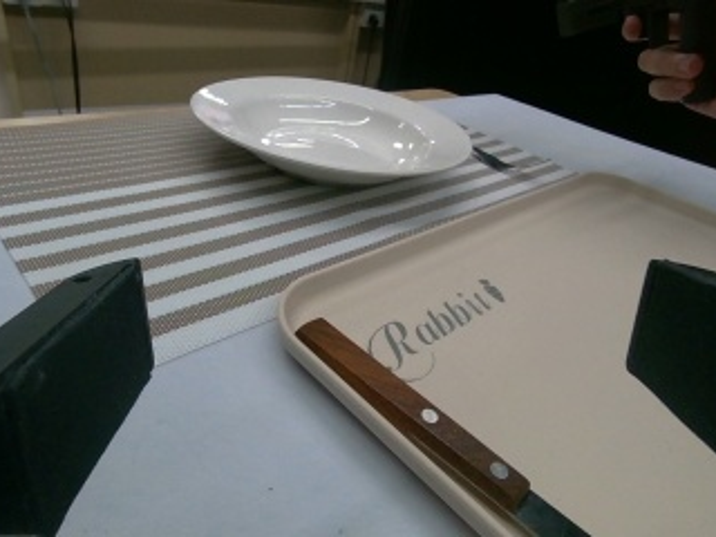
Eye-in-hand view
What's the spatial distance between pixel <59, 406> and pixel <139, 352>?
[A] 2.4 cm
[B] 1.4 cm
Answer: A
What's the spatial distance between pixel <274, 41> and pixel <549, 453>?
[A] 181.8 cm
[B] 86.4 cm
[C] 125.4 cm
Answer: A
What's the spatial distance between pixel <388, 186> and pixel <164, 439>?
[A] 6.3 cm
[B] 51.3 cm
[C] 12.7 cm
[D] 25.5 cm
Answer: D
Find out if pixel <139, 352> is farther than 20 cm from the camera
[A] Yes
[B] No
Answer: B
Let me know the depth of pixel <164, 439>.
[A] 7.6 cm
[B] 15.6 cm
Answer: B
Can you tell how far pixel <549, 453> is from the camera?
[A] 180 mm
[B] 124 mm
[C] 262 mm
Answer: A
